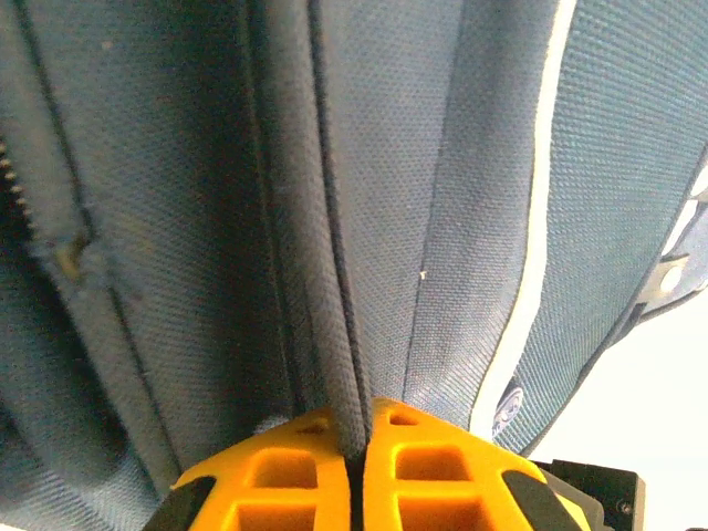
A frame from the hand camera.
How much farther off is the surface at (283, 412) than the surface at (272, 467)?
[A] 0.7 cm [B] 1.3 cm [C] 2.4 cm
[C] 2.4 cm
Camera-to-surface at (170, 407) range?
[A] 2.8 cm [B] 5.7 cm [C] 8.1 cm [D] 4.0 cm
[C] 8.1 cm
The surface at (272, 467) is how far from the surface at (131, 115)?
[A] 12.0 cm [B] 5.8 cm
[B] 5.8 cm
